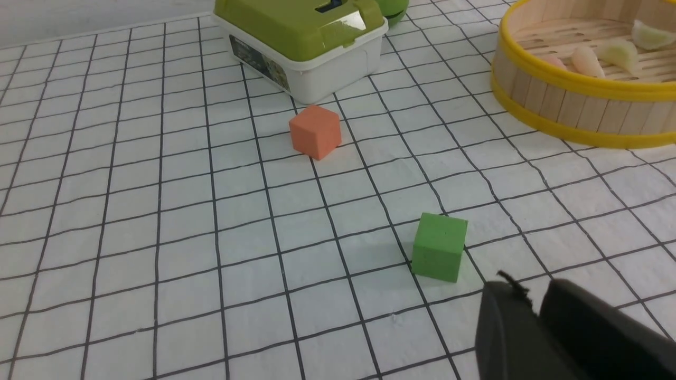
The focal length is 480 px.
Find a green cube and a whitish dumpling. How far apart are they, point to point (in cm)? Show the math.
Green cube: at (442, 230), depth ≈ 34.8 cm
Whitish dumpling: at (653, 38), depth ≈ 51.8 cm
Gap across the image ≈ 33.0 cm
Depth gap = 51.8 − 34.8 = 17.0 cm
Total distance = √(gap across the image² + depth gap²) = √(33.0² + 17.0²) = 37.1 cm
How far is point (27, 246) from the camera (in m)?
0.413
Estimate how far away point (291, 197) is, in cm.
43.2
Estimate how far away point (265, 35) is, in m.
0.509
